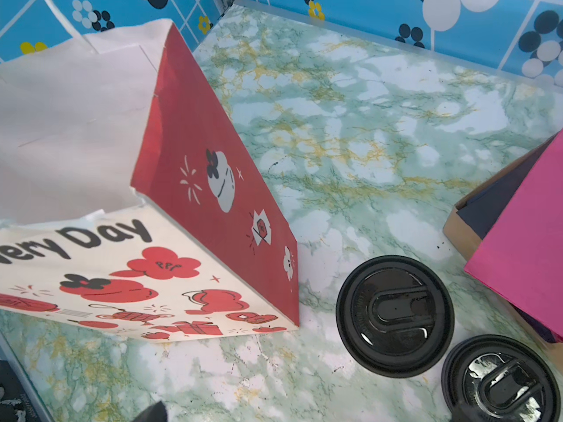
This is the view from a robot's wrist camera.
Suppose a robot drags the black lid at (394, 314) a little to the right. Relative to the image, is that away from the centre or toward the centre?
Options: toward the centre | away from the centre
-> away from the centre
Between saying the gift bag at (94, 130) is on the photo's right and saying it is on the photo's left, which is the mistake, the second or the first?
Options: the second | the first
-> the first
